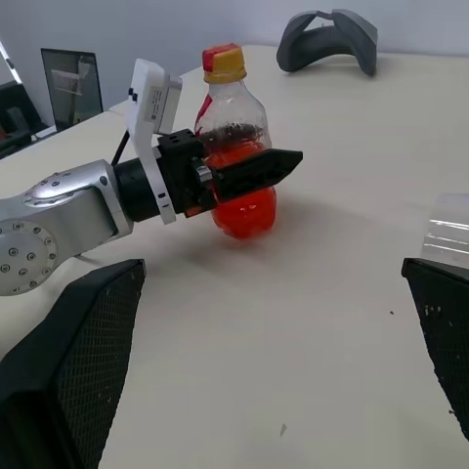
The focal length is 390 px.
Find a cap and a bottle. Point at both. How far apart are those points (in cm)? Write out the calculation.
Cap: pixel (224, 61), depth ~ 27.0 cm
Bottle: pixel (231, 126), depth ~ 29.1 cm
Offset across the image ~ 4.1 cm
Depth offset = 29.1 - 27.0 = 2.1 cm
Total distance = sqrt(offset across the image**2 + depth offset**2) = sqrt(4.1**2 + 2.1**2) = 4.6 cm
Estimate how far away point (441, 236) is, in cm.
30.6
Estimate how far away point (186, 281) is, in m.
0.33
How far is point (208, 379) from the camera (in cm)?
25.3
